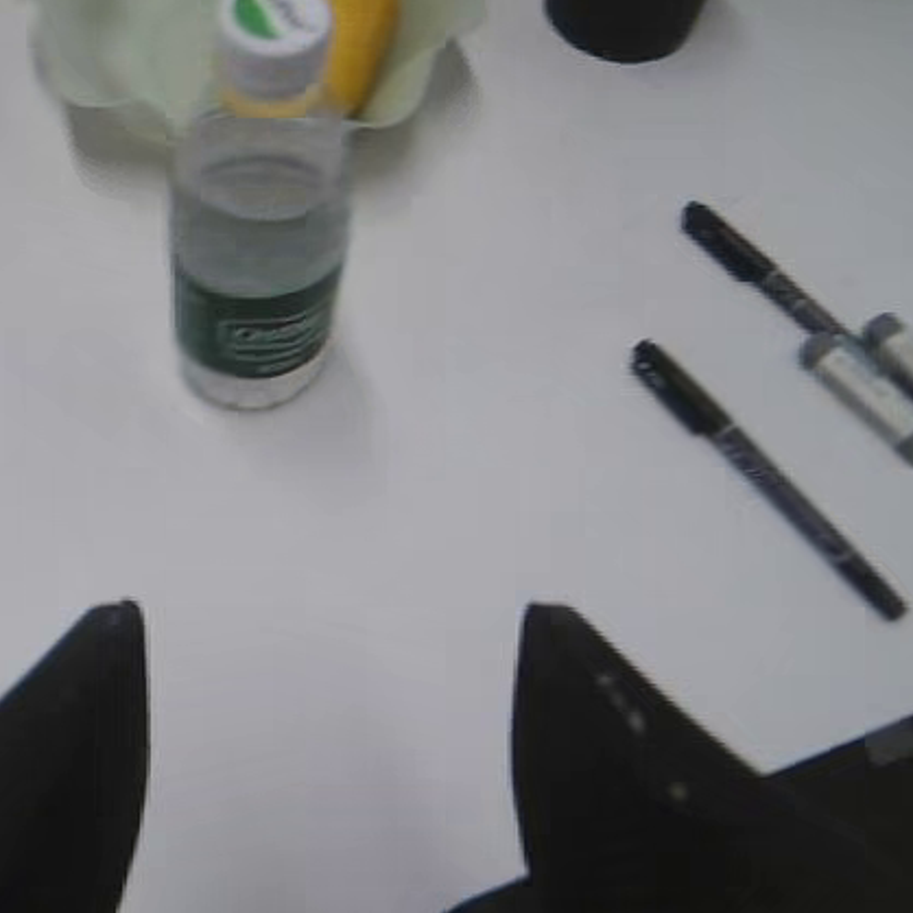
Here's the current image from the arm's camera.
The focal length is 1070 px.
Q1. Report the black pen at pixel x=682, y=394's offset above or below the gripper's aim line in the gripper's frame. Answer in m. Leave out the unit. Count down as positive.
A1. 0.083

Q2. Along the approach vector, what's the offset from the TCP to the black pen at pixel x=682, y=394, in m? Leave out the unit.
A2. 0.304

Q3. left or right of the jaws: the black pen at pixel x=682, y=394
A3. right

